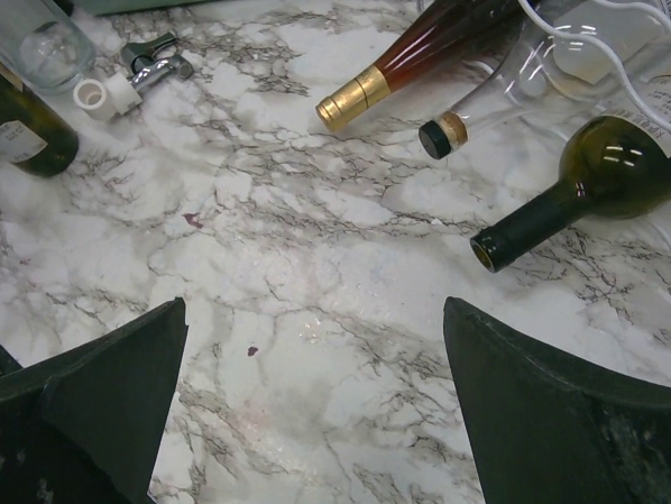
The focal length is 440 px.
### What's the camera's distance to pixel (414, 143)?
Roughly 15.7 inches.

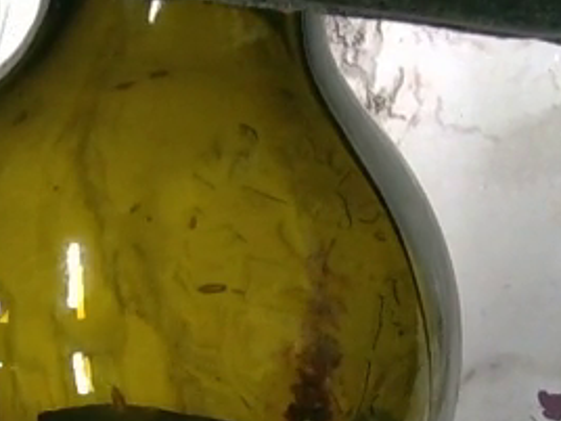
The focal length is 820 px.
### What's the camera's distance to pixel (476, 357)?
Roughly 9.2 inches.

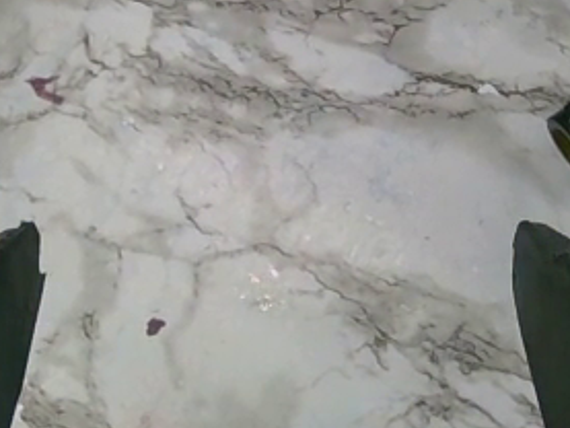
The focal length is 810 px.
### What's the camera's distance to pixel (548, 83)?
Roughly 14.1 inches.

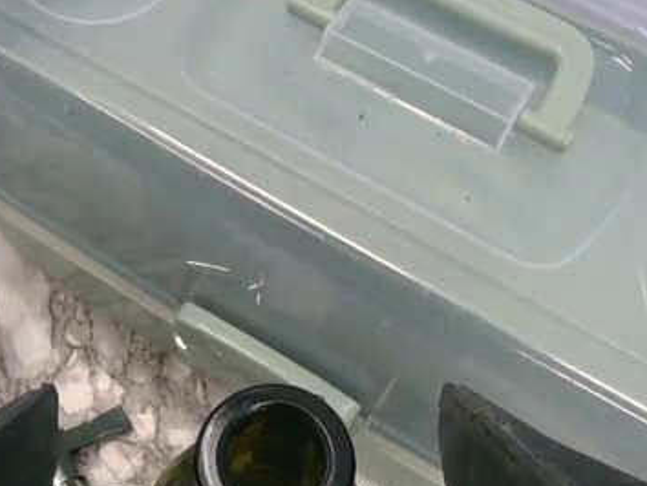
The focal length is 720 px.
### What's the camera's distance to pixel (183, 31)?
Roughly 11.1 inches.

